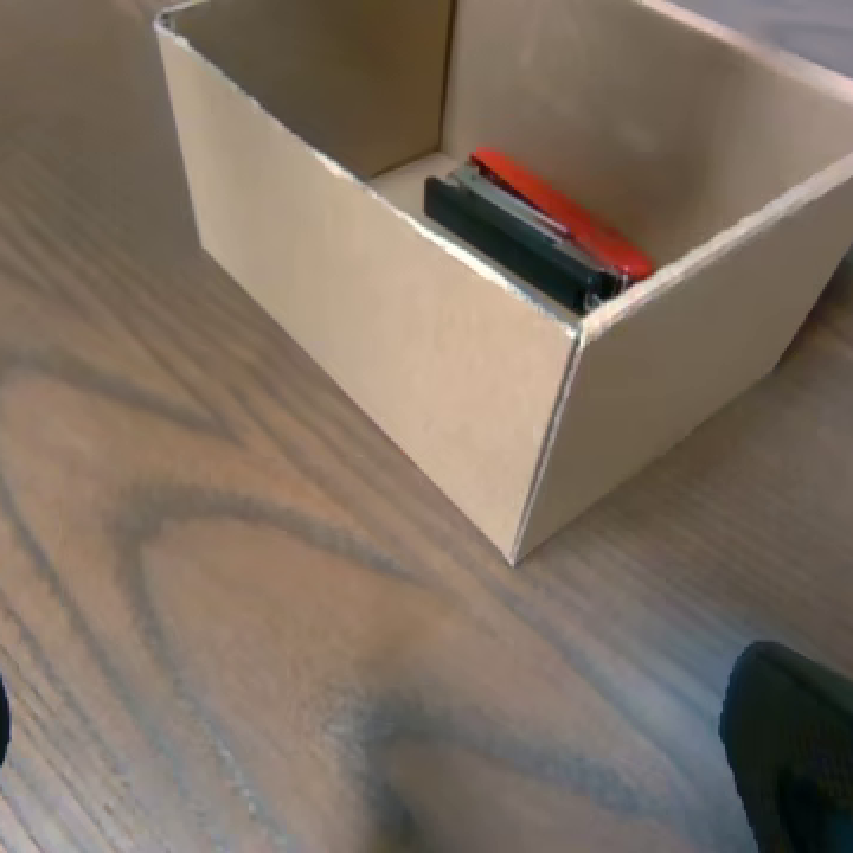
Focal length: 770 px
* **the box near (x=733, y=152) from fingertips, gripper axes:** 12.3 cm right, 4.8 cm up and 19.5 cm forward
